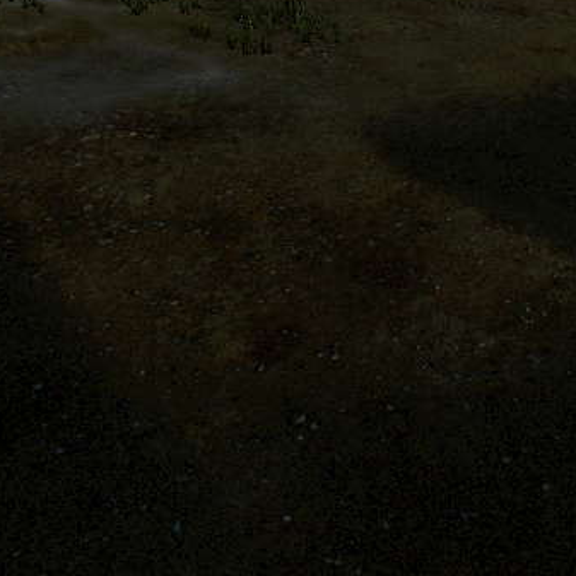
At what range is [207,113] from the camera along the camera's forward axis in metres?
8.33

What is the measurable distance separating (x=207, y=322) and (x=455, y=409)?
222 cm

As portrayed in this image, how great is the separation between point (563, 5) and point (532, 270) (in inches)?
468

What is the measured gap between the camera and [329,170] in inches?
271

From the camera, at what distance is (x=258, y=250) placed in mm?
5662

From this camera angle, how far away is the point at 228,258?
5576mm

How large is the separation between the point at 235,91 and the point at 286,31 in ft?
11.8

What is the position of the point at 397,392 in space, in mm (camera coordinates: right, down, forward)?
(864, 820, 4168)

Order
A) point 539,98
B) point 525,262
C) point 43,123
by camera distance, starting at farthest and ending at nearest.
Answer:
point 539,98
point 43,123
point 525,262

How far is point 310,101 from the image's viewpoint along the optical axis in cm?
861

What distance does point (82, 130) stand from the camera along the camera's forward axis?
309 inches

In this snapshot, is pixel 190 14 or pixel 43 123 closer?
pixel 43 123

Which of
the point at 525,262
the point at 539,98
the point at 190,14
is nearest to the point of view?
the point at 525,262

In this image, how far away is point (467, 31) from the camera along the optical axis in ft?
38.9

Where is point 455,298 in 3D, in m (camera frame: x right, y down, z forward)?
(1.58, 0.10, 4.97)

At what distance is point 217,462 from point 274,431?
0.45 metres

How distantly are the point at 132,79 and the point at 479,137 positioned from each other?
5.67 metres

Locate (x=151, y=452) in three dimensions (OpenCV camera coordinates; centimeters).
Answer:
(-91, 112, 383)

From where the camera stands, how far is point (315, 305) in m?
5.03

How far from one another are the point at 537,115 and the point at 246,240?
5522 millimetres

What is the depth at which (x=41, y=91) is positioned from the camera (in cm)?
914

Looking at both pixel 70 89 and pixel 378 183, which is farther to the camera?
pixel 70 89
